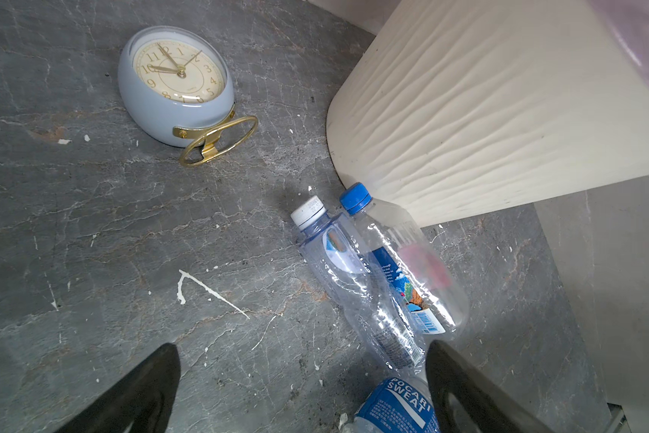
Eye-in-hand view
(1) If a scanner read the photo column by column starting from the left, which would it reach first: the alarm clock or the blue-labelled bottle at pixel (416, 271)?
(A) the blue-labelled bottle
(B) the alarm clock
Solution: B
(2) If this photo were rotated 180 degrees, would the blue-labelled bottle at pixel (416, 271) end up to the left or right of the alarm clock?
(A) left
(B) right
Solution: A
